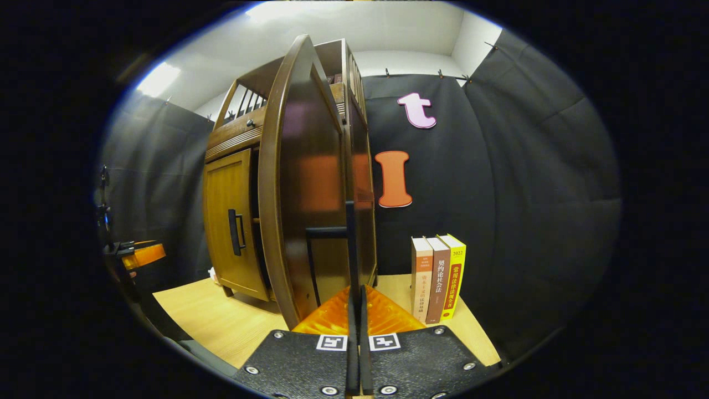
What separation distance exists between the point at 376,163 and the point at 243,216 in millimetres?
669

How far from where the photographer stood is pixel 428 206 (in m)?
0.842

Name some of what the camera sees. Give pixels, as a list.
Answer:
- table [221,322]

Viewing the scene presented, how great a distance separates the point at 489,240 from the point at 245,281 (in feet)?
3.717

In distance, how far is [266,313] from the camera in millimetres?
463

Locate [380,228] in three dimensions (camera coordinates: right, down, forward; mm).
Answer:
(122, 139, 868)

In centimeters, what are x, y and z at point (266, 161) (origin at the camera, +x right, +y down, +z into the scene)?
(-4.8, -2.6, 8.5)

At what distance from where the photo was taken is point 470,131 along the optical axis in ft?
2.578

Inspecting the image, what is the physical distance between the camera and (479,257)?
2.468 feet

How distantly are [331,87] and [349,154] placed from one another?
24.7 cm

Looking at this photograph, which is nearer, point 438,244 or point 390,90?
point 438,244

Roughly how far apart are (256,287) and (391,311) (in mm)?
541

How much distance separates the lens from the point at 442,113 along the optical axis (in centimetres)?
82.3

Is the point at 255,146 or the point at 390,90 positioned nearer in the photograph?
the point at 255,146

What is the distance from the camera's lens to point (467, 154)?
0.795 m

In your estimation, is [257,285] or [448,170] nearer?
[257,285]

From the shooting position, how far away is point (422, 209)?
2.777 ft

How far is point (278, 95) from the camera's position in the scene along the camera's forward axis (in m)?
0.086
